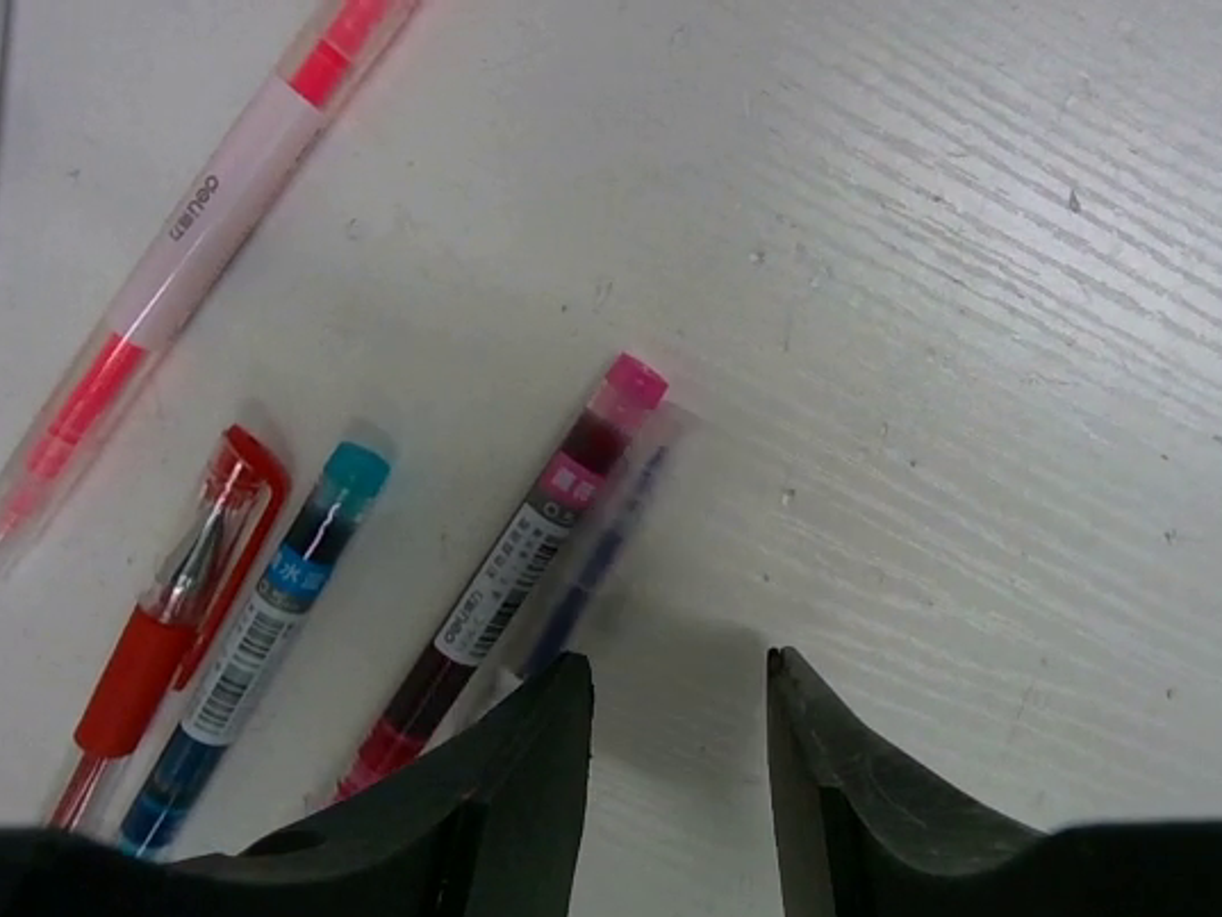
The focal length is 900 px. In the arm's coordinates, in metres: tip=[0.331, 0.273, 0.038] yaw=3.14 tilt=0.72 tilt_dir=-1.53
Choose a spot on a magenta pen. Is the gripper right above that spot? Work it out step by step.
Magenta pen: pixel (513, 572)
Spot straight below the gripper: (681, 656)
Error right in the image ≈ -0.027 m
Error up in the image ≈ 0.017 m
Image right, in the arm's axes = (cos(yaw), sin(yaw)) = (cos(3.14), sin(3.14)) = (-1.000, 0.002)
Image up, in the arm's axes = (-sin(yaw), cos(yaw)) = (-0.002, -1.000)
Move = error right · image right + error up · image up = -0.027 · (-1.000, 0.002) + 0.017 · (-0.002, -1.000) = (0.027, -0.017) m
New position = tip + move = (0.331, 0.273) + (0.027, -0.017) = (0.358, 0.256) m
Distance to move = √(0.027² + (-0.017)²) = 0.032 m
Lined up (within 0.02 m)? 0.032 ≥ 0.02, so no
